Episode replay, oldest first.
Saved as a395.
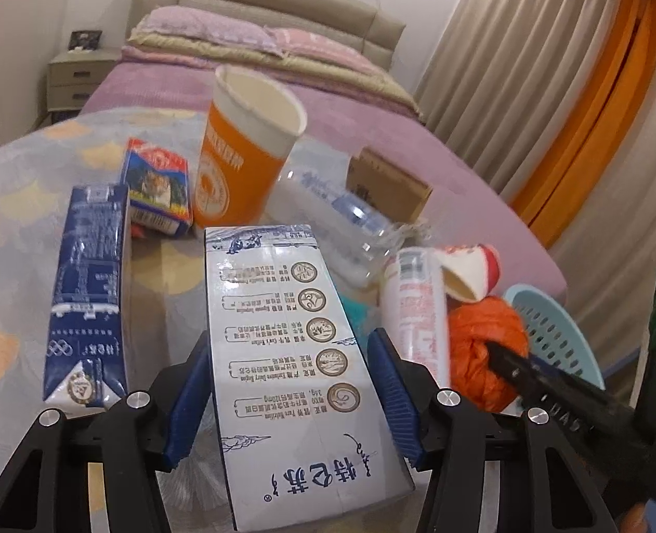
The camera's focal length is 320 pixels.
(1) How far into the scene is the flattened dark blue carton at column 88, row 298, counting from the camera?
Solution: 10.7 cm
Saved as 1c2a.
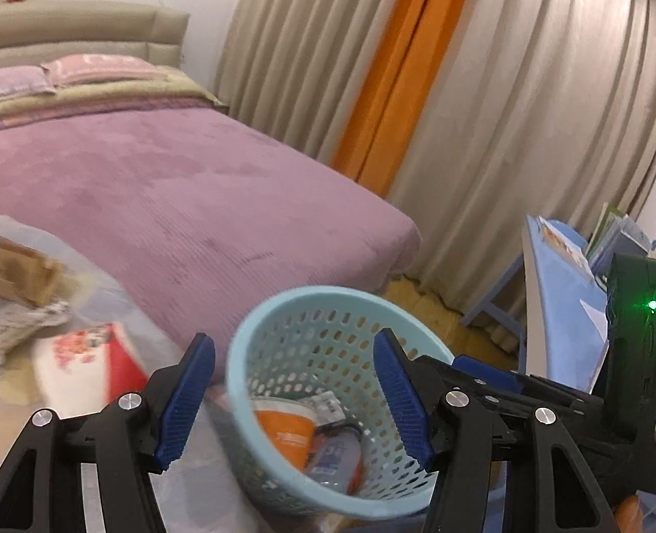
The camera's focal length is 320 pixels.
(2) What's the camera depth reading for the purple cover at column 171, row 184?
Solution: 77.7 cm
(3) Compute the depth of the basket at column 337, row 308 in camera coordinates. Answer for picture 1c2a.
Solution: 39.4 cm
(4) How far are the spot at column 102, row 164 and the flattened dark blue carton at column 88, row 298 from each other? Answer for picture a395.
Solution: 20.0 cm
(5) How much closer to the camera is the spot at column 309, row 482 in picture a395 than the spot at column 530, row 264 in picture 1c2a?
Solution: 80.9 cm
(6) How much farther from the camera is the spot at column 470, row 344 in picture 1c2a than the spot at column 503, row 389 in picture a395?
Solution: 145.0 cm
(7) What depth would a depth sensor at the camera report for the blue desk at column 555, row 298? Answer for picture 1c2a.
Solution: 60.9 cm
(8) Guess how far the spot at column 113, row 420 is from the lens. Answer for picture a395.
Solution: 6.0 cm
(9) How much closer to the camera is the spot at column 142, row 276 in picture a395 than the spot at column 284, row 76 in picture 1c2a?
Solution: 170.0 cm
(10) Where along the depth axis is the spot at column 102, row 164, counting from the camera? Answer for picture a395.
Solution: 23.5 cm
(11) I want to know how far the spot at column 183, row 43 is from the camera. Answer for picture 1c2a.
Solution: 180.7 cm
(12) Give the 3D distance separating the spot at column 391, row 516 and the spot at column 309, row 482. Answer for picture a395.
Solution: 12.2 cm
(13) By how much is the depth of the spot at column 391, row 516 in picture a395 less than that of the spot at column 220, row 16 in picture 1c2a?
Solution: 173.5 cm
